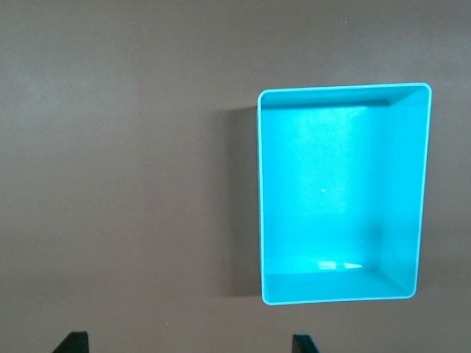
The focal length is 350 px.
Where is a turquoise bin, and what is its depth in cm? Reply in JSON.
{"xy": [343, 150], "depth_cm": 59.4}
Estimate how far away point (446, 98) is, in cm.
57.6
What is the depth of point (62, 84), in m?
0.570
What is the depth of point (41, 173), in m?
0.599
